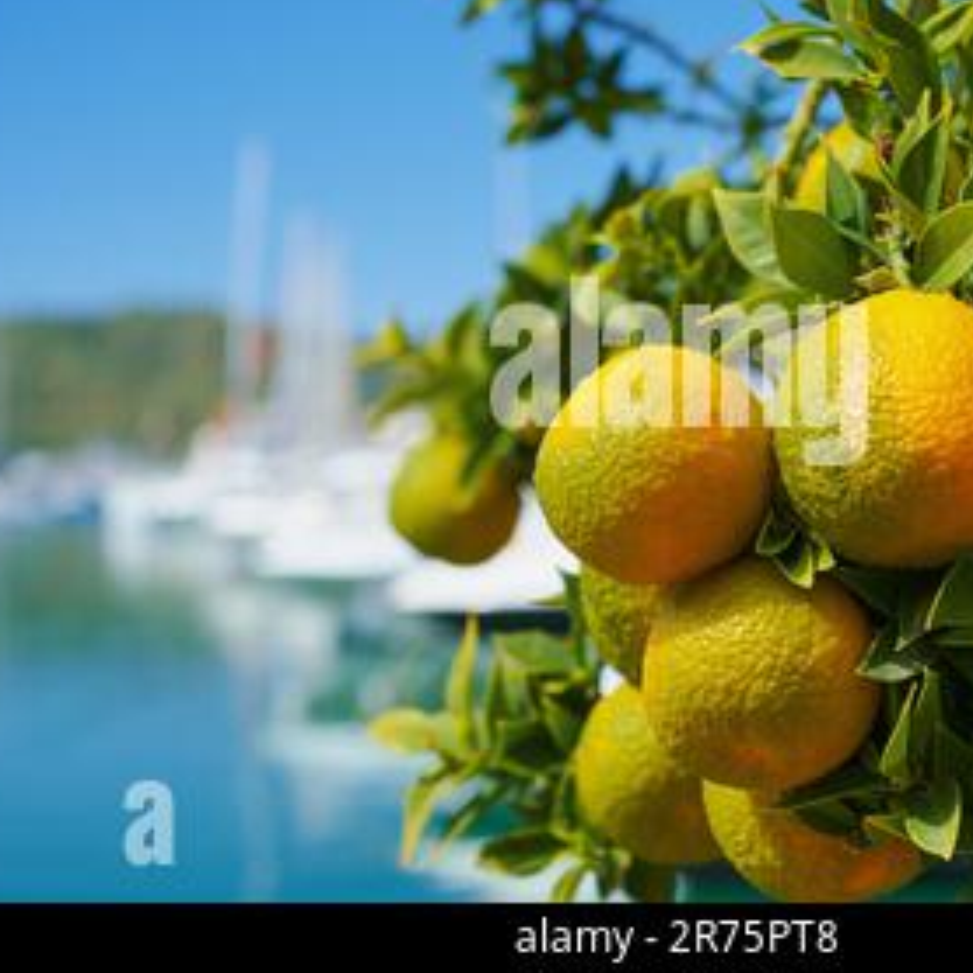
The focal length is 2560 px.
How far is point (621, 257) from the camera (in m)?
0.623
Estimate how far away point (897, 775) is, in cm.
46.1
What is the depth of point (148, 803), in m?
0.640
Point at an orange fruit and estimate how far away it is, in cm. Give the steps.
Position in the image: (908, 428)
Edge pixels: (883, 565), (932, 295)
Apparent span = √((932 - 883)² + (565 - 295)²) = 274 px
Real span ≈ 4.7 cm
Depth = focal length · real span / apparent span = 2560 · 4.7 / 274 = 43.9 cm
